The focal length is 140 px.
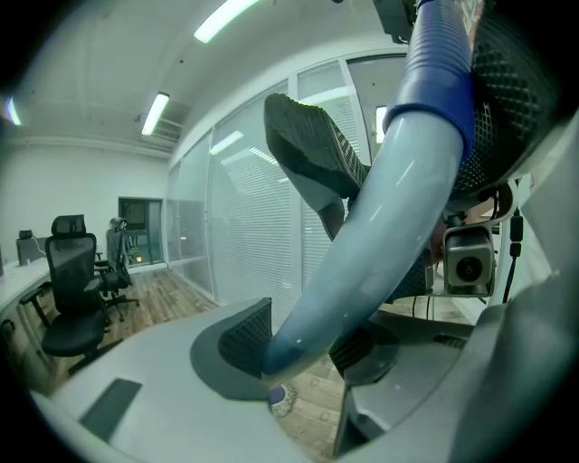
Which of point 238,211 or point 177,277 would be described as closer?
point 238,211

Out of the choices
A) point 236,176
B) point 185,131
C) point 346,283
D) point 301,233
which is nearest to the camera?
point 346,283

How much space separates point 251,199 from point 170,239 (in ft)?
9.575

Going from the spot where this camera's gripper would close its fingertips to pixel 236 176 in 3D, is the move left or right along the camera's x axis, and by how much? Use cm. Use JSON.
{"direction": "left", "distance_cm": 56.3}

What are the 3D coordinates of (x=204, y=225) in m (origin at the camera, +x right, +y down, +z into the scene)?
(-1.163, -0.083, 1.587)

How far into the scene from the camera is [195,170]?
5.593 feet

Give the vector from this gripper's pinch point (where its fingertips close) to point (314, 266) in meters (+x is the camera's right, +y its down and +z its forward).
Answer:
(0.132, 0.177, 0.779)

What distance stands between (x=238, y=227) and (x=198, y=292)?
5.204ft

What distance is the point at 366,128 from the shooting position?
0.663 meters

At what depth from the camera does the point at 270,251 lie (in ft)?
3.466

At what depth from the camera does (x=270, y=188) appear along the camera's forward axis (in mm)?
1026

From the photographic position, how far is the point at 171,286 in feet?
6.337

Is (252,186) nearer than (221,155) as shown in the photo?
Yes

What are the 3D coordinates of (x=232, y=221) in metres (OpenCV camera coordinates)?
(-0.609, -0.109, 1.281)

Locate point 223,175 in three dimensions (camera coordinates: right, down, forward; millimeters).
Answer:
(-757, -613, 1330)

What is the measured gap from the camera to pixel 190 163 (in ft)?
6.019

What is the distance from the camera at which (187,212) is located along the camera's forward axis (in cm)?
187.5

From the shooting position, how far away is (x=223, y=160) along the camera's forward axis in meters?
1.331

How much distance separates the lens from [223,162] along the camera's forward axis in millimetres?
1334

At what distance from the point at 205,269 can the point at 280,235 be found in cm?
136.3

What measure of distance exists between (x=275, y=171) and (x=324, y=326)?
1076mm

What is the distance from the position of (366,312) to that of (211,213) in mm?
1773

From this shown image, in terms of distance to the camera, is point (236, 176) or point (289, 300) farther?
point (236, 176)

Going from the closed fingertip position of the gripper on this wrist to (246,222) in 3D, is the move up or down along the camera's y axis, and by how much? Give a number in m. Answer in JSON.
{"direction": "up", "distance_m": 0.135}

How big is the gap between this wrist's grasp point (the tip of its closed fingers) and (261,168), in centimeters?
115.3

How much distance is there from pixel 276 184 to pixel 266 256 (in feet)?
1.893

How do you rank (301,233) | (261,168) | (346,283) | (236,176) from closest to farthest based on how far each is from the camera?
(346,283) < (301,233) < (261,168) < (236,176)
